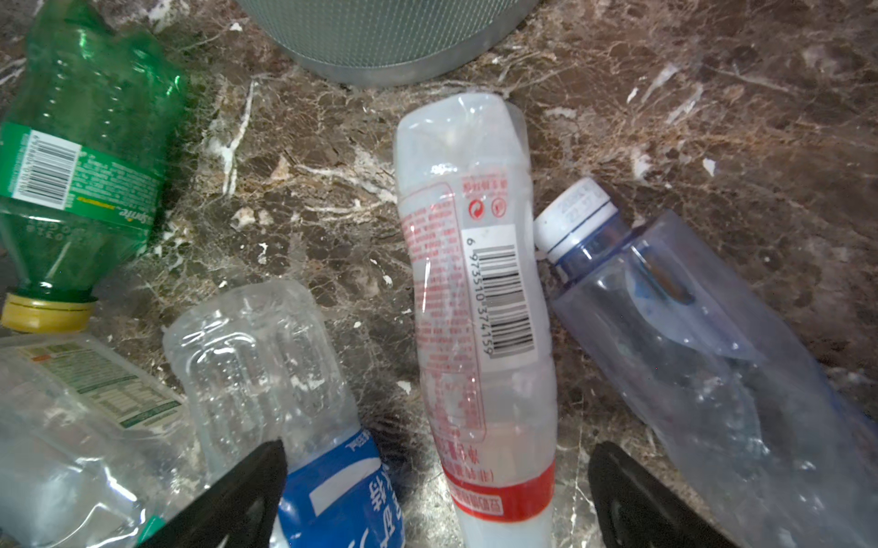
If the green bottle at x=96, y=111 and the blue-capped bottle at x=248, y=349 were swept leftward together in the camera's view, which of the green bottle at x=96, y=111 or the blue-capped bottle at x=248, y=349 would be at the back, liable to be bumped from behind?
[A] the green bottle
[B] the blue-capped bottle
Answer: [B] the blue-capped bottle
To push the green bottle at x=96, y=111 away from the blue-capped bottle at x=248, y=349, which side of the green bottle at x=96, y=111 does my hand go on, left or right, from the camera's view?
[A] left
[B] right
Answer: [B] right
